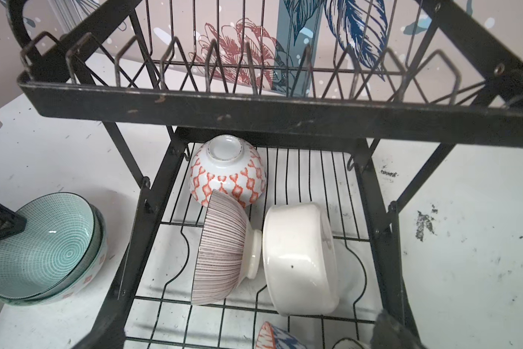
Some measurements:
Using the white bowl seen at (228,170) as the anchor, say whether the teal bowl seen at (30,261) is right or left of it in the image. left
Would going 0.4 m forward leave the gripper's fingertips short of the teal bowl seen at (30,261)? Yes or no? no
